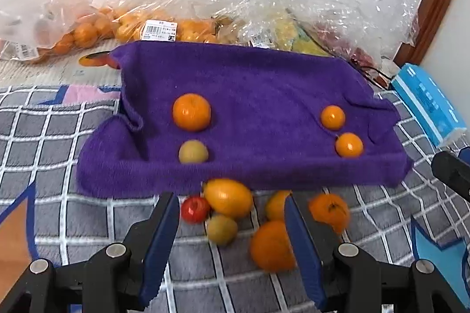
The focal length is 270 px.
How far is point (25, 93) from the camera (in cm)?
26.6
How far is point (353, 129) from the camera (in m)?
0.348
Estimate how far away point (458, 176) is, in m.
0.119
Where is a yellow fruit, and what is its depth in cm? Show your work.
Position in the image: (230, 198)
Edges: (203, 186), (251, 207)
Size in pixels = √((251 − 203)² + (207 − 186)²) = 52 px
Real size ≈ 4.4 cm
Depth = focal length × real size / size in pixels = 270 × 4.4 / 52 = 22.8 cm
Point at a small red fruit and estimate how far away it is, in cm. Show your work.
Position in the image: (196, 208)
Edges: (195, 195), (195, 223)
Size in pixels = 223 − 195 = 28 px
Real size ≈ 2.3 cm
Depth = focal length × real size / size in pixels = 270 × 2.3 / 28 = 22.2 cm
